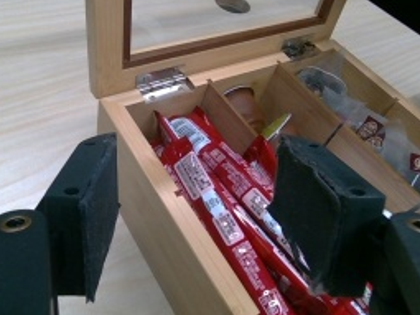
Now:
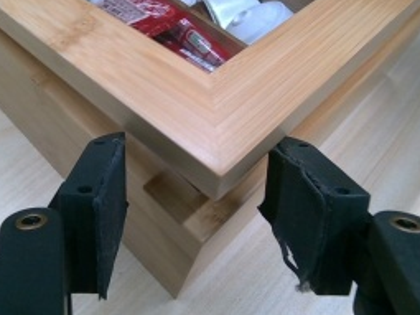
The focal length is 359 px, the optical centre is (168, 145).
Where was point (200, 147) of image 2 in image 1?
out of view
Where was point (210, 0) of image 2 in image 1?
hidden
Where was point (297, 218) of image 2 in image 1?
on the gripper
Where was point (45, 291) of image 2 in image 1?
on the gripper
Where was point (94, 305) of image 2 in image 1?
out of view
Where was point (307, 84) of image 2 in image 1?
out of view
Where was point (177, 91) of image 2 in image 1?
out of view
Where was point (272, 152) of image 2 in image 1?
on the gripper
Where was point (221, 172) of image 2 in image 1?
out of view
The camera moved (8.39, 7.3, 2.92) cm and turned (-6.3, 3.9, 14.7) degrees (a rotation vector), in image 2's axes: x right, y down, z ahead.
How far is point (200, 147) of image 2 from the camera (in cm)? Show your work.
In image 1: out of view, so can't triangulate
Depth: about 8.3 cm
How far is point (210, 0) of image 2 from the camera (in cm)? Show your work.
In image 1: hidden, so can't triangulate
Depth: about 19.7 cm
